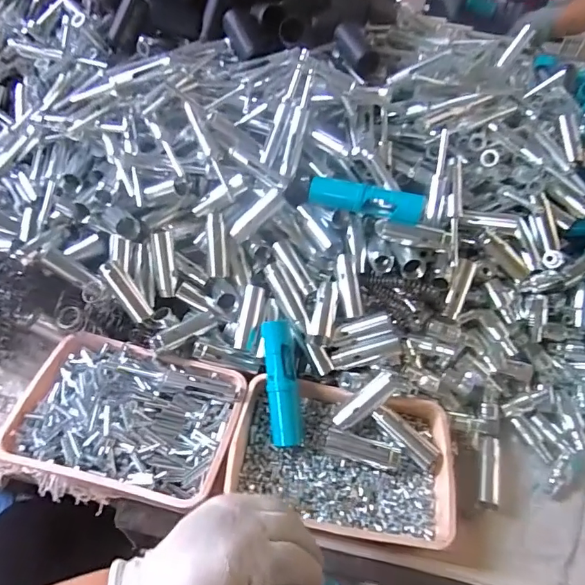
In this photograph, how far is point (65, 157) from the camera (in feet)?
1.85

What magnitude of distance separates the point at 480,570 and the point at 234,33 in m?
0.62

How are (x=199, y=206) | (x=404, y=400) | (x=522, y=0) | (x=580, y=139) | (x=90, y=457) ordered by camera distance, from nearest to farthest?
(x=90, y=457), (x=404, y=400), (x=199, y=206), (x=580, y=139), (x=522, y=0)

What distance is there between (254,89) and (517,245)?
357mm

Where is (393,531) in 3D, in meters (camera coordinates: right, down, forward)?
(0.090, 0.213, 0.418)

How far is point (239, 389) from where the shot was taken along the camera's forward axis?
1.552 feet

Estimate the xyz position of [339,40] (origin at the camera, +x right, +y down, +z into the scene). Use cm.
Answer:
(5.6, -30.1, 56.1)

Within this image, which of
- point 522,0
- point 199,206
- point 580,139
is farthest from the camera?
point 522,0

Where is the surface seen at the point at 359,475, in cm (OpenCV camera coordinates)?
(6.3, 17.4, 44.7)

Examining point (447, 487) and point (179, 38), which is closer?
point (447, 487)

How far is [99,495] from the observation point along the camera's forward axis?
436mm

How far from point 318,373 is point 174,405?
0.15 metres

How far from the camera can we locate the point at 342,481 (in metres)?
0.44

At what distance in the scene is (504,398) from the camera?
20.97 inches

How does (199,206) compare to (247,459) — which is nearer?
(247,459)

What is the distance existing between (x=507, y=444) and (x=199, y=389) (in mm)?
331

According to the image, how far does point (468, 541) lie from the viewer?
0.43 metres

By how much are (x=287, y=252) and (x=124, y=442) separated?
0.25 metres

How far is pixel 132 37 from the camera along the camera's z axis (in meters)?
0.58

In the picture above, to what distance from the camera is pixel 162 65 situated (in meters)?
0.53

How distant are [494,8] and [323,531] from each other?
4.533ft

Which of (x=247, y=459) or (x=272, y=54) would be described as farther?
(x=272, y=54)

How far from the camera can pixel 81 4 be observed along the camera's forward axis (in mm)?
626
